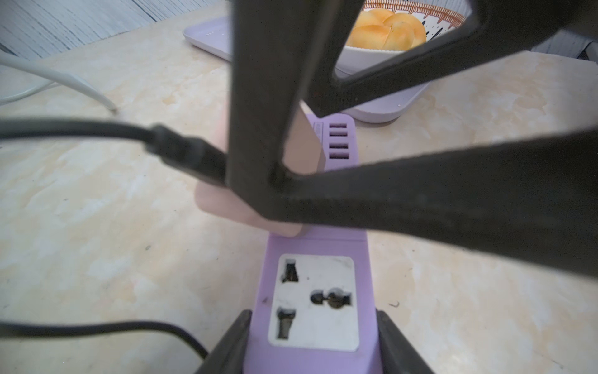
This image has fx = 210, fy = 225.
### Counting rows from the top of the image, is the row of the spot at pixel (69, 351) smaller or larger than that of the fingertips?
The row number is larger for the spot at pixel (69, 351).

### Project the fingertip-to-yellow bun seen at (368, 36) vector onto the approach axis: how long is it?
8.7 inches more.

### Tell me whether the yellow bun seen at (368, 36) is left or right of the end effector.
My answer: right.

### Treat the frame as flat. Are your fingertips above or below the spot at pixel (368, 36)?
The fingertips appear below the spot at pixel (368, 36) in the frame.

